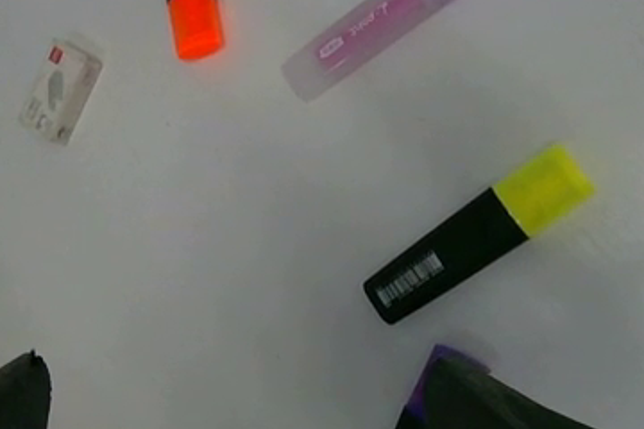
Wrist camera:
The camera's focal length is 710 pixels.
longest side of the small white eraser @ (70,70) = 2.1 inches
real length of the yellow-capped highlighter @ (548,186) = 4.1 inches
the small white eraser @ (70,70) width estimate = 1.3 inches
